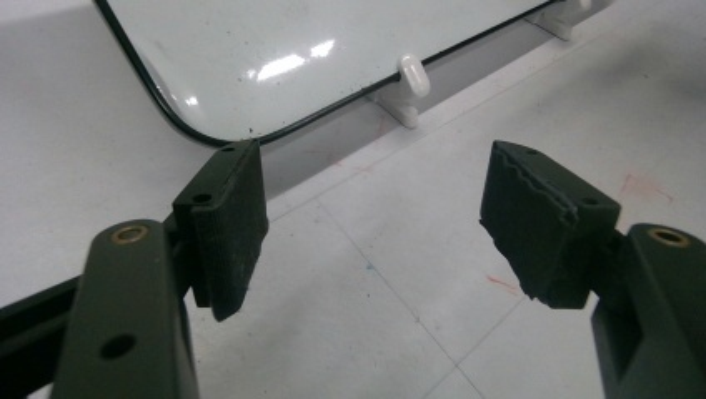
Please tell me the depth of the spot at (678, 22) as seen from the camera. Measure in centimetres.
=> Roughly 31.1 centimetres
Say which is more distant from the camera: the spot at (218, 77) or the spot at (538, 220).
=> The spot at (218, 77)
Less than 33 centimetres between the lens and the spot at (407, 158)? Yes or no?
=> Yes
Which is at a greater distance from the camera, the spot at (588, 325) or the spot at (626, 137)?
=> The spot at (626, 137)
